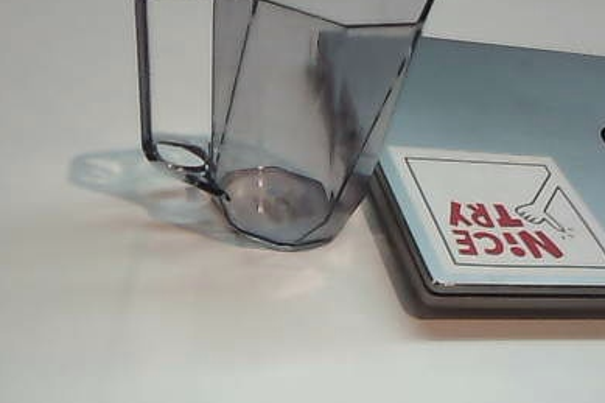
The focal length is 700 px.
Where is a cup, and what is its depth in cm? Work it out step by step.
Position in the image: (285, 94)
Edges: (136, 30), (383, 124)
Size in the image = sqrt((383 - 136)^2 + (124 - 30)^2) = 264 px
Real size: about 9.9 cm
Depth = focal length * real size / size in the image = 700 * 9.9 / 264 = 26.2 cm
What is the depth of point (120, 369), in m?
0.242
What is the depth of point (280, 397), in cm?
24.7
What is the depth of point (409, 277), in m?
0.307
